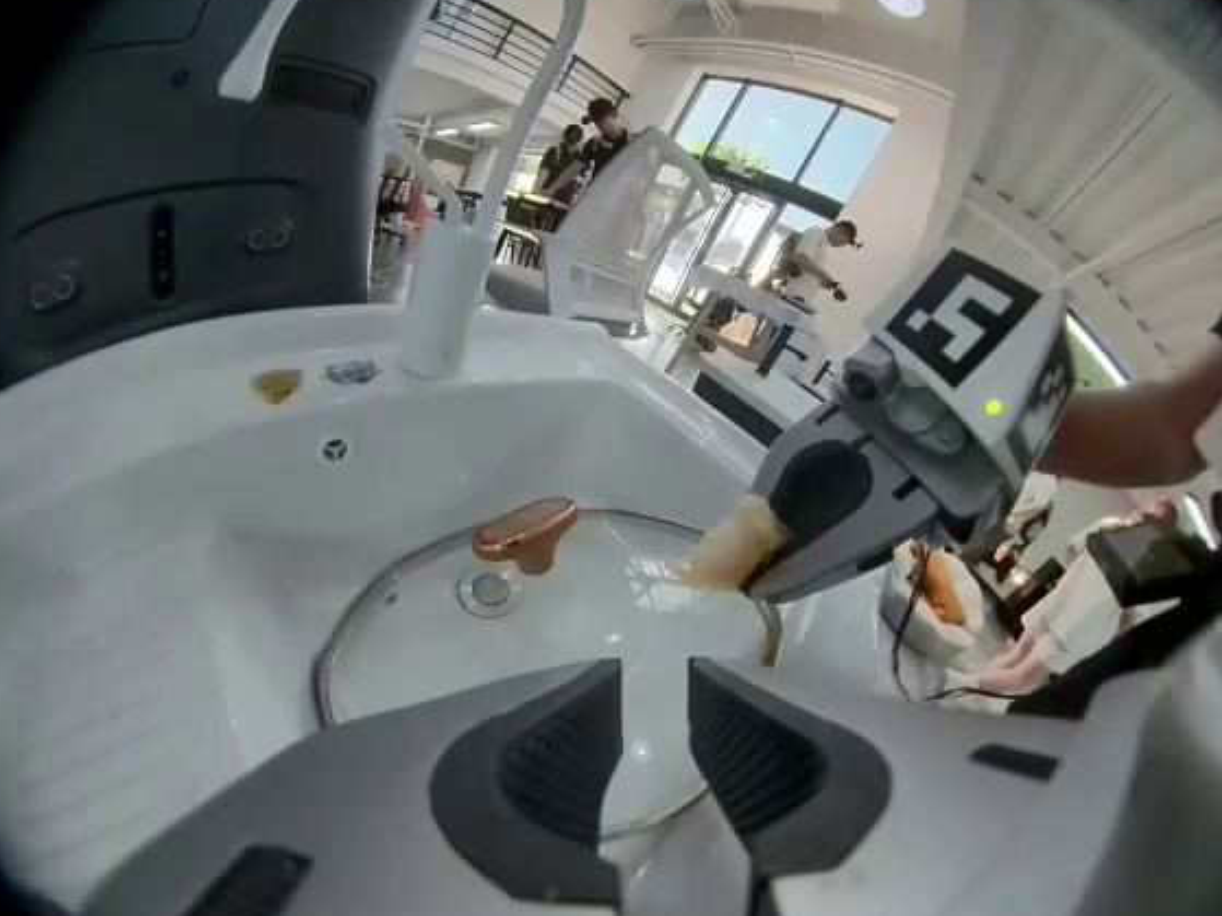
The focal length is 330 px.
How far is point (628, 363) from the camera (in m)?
0.416
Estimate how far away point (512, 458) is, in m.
0.328
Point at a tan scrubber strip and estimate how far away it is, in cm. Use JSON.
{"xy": [737, 545], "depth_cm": 14.9}
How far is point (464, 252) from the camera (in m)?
0.177
